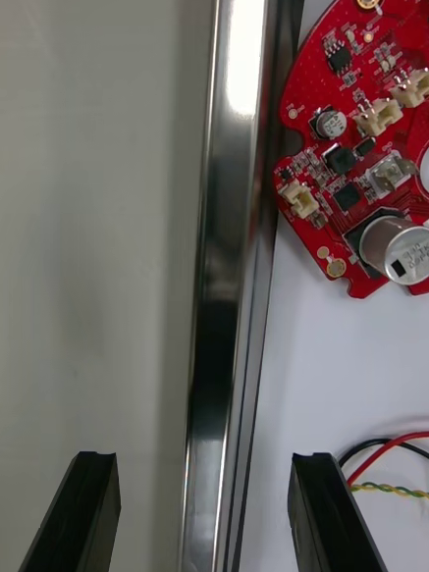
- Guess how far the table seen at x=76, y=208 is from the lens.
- I'd estimate 11.4 cm.
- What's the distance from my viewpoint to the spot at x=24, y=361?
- About 12.7 cm.
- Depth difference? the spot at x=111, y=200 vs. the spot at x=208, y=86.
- Around 3.5 cm deeper.
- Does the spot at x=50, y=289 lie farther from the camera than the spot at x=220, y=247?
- yes
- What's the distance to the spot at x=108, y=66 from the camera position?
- It's about 10.4 cm away.
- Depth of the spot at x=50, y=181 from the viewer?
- About 11.2 cm from the camera.
